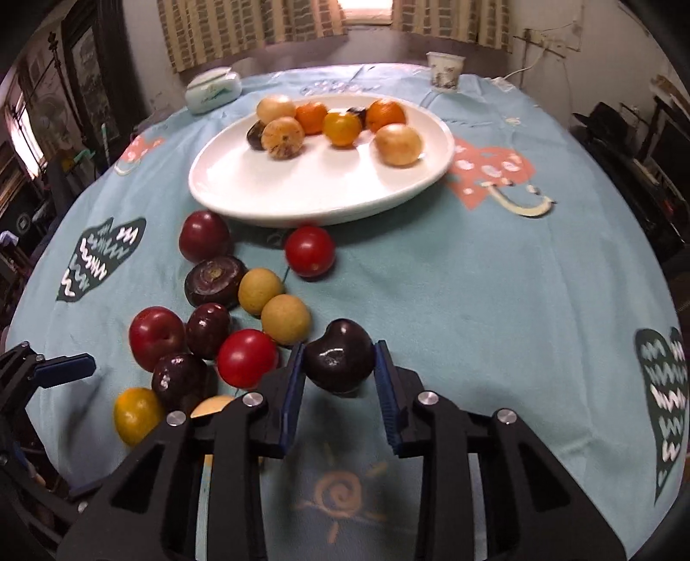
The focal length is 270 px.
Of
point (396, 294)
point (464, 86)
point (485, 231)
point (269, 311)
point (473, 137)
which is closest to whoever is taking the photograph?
point (269, 311)

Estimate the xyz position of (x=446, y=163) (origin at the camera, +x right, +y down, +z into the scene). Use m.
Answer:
(0.081, -0.091, 0.177)

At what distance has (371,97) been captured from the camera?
0.280 metres

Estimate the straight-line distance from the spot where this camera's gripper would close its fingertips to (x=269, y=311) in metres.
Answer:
0.045

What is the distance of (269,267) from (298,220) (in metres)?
0.042

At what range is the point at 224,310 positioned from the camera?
0.437 ft

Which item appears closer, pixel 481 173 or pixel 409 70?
pixel 481 173

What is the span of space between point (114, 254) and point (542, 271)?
394mm

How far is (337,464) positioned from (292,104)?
1.034 ft

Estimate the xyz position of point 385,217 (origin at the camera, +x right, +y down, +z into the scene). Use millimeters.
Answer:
(34, -49, 196)

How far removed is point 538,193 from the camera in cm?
19.9

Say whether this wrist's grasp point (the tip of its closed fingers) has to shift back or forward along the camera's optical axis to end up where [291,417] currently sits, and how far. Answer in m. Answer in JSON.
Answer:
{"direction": "back", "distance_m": 0.050}

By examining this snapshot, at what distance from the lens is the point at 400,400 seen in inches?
3.12

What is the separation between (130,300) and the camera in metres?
0.170

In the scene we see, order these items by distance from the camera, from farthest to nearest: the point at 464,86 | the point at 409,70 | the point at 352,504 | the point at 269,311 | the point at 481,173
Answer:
the point at 409,70 > the point at 464,86 > the point at 481,173 > the point at 269,311 > the point at 352,504

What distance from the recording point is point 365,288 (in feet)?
0.531

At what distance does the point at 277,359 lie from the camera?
0.424ft

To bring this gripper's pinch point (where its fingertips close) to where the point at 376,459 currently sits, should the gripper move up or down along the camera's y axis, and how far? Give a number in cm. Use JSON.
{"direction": "down", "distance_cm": 4.8}

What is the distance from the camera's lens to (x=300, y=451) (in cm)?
11.0

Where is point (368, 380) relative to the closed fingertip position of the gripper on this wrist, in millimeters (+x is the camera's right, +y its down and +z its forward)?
(12, 14, 0)

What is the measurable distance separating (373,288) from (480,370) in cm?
8.1

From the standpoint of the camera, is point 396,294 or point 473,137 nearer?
point 396,294

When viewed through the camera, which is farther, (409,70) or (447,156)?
(409,70)

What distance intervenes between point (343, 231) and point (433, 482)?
0.550 feet

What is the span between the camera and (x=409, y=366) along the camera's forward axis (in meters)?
0.132

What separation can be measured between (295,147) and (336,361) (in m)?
0.219

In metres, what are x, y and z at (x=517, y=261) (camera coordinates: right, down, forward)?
(0.127, -0.015, 0.161)
